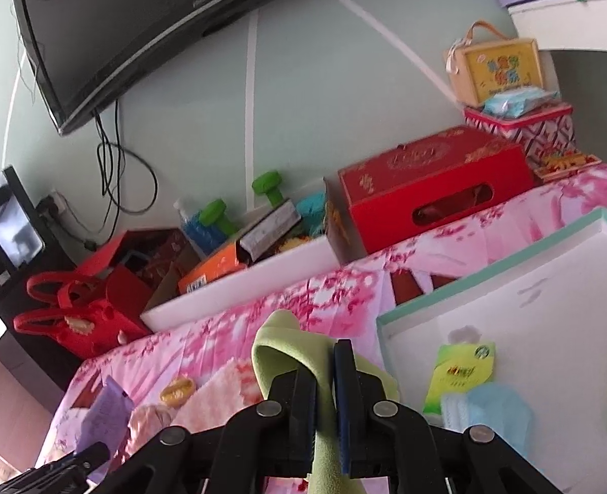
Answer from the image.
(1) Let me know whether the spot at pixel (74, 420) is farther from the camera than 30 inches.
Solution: No.
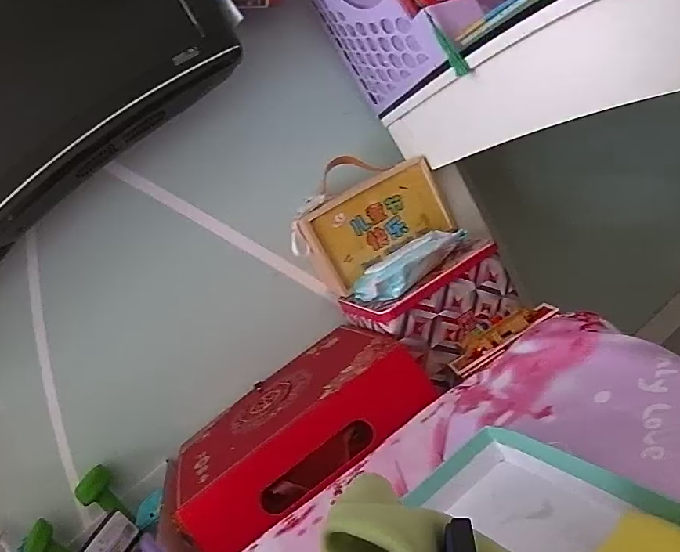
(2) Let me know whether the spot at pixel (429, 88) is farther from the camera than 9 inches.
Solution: Yes.
